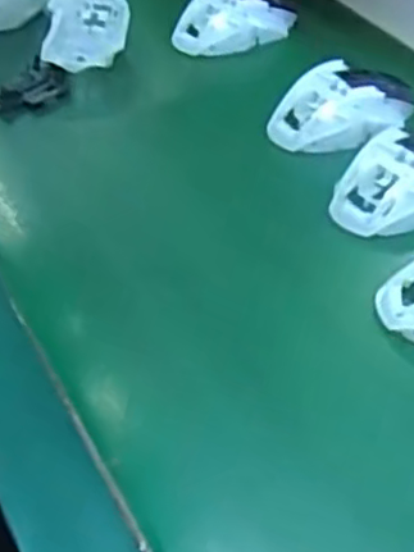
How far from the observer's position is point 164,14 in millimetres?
700

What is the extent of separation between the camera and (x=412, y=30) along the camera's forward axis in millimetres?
708

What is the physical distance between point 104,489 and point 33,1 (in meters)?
0.523

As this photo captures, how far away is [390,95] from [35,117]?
0.916 ft

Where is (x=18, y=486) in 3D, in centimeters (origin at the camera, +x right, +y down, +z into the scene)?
(-9.5, 10.6, 38.6)

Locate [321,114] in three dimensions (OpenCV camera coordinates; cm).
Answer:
(8.3, -11.7, 58.4)

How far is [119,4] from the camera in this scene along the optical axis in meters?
0.705

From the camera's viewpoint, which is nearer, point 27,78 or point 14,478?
point 14,478

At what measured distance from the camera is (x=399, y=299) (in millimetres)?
462

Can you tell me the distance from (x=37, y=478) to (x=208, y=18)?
0.456m

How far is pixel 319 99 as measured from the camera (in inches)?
23.09

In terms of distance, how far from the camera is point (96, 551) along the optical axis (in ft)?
1.191

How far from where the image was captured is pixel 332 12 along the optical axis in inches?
28.88

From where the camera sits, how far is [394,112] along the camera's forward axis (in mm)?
595

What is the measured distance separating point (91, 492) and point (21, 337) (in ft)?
0.374

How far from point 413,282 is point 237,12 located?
0.336 m

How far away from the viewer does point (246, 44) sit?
0.698 m

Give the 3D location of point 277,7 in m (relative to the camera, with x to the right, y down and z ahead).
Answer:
(0.061, -0.235, 0.708)

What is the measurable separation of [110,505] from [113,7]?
477mm
